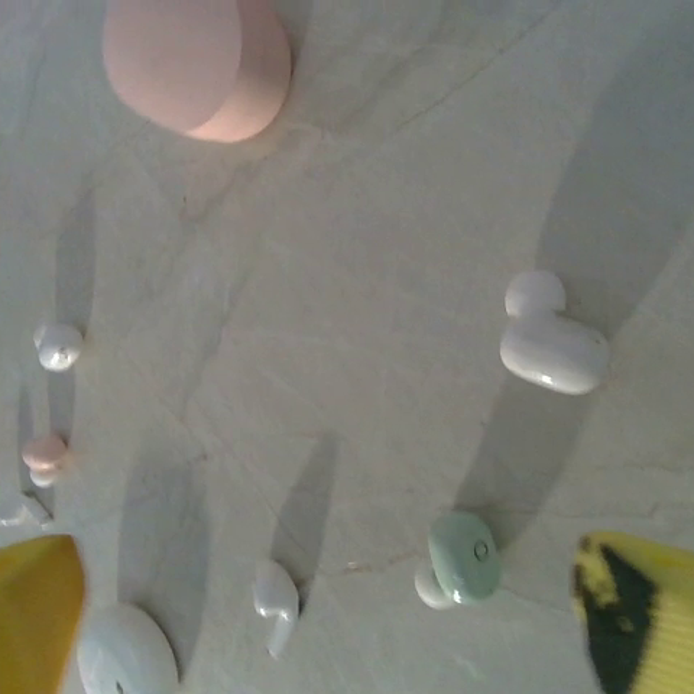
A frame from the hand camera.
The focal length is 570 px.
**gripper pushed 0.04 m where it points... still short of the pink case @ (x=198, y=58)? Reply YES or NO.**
YES

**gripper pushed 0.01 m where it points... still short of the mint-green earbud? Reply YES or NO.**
YES

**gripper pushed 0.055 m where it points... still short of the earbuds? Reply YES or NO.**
NO

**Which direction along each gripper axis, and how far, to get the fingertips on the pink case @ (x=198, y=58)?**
left: 0.033 m; up: 0.075 m; forward: 0.095 m

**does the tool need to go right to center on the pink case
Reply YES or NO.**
NO

